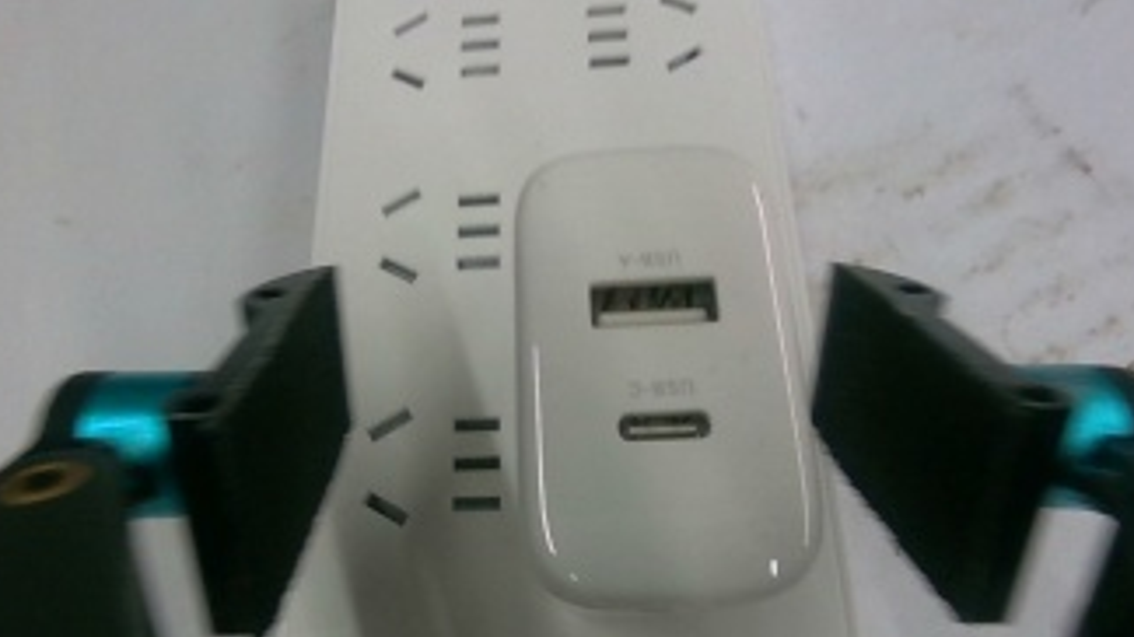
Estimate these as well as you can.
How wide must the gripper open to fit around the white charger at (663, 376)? 4.3 cm
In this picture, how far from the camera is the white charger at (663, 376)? 12.3 cm
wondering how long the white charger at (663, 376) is 7.8 cm
